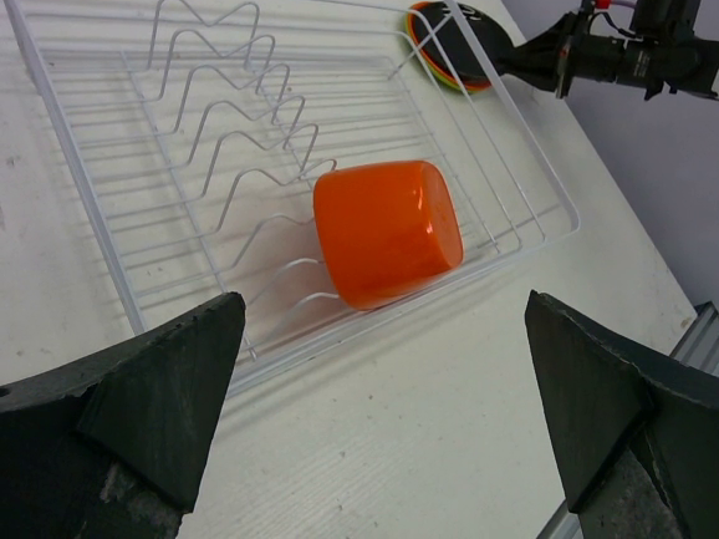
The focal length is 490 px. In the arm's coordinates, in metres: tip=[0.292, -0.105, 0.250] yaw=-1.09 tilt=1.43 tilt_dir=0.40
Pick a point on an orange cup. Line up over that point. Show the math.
Orange cup: pixel (386, 215)
Going straight down, the gripper lands at: (198, 446)
Offset right in the image ~ 0.065 m
Offset up in the image ~ 0.133 m
Image right, in the arm's axes = (cos(yaw), sin(yaw)) = (cos(-1.09), sin(-1.09)) = (0.462, -0.887)
Image up, in the arm's axes = (-sin(yaw), cos(yaw)) = (0.887, 0.462)
Move = offset right * image right + offset up * image up = 0.065 * (0.462, -0.887) + 0.133 * (0.887, 0.462) = (0.148, 0.004) m
Goal = tip + move = (0.292, -0.105) + (0.148, 0.004) = (0.440, -0.101) m
Distance to move = sqrt(0.148**2 + 0.004**2) = 0.148 m
Already lined up (within 0.02 m)? 0.148 >= 0.02, so no
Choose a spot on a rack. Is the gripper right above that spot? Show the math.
Rack: pixel (250, 121)
Going straight down, the gripper lands at: (198, 446)
Offset right in the image ~ -0.017 m (measured in the arm's xy plane; from this camera angle, the point appears right of the landing spot)
Offset up in the image ~ 0.281 m
Image right, in the arm's axes = (cos(yaw), sin(yaw)) = (cos(-1.09), sin(-1.09)) = (0.462, -0.887)
Image up, in the arm's axes = (-sin(yaw), cos(yaw)) = (0.887, 0.462)
Move = offset right * image right + offset up * image up = -0.017 * (0.462, -0.887) + 0.281 * (0.887, 0.462) = (0.241, 0.145) m
Goal = tip + move = (0.292, -0.105) + (0.241, 0.145) = (0.533, 0.040) m
Distance to move = sqrt(0.241**2 + 0.145**2) = 0.281 m
Lined up (within 0.02 m)? 0.281 >= 0.02, so no
